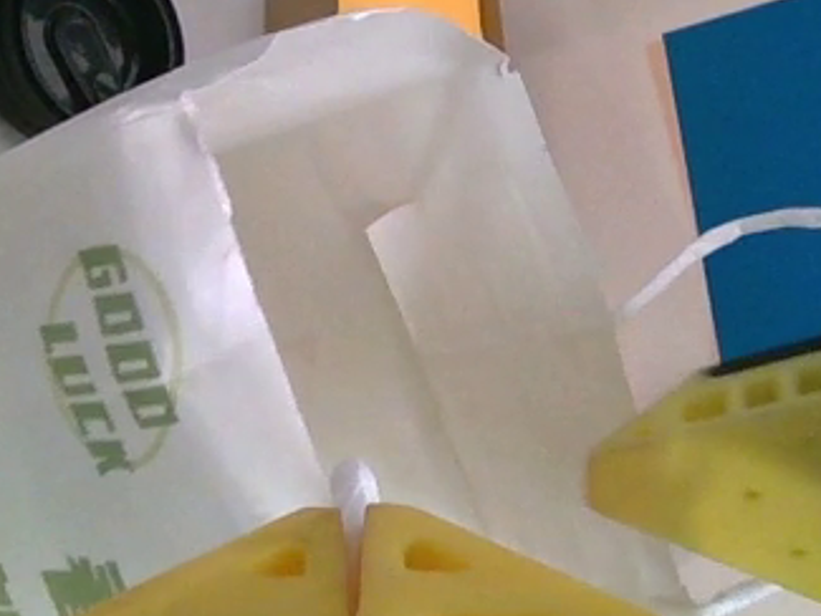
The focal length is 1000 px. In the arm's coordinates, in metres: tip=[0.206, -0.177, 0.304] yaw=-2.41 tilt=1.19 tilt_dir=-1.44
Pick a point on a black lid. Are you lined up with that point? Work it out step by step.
Black lid: at (71, 29)
Spot straight below the gripper: left of the image
Gap right in the image ≈ 0.147 m
Gap up in the image ≈ 0.237 m
Image right, in the arm's axes = (cos(yaw), sin(yaw)) = (cos(-2.41), sin(-2.41)) = (-0.744, -0.668)
Image up, in the arm's axes = (-sin(yaw), cos(yaw)) = (0.668, -0.744)
Move = gap right × image right + gap up × image up = 0.147 × (-0.744, -0.668) + 0.237 × (0.668, -0.744) = (0.049, -0.275) m
Goal = tip + move = (0.206, -0.177) + (0.049, -0.275) = (0.255, -0.452) m
Length of the move = √(0.049² + (-0.275)²) = 0.279 m
Lined up (within 0.02 m)? 0.279 ≥ 0.02, so no
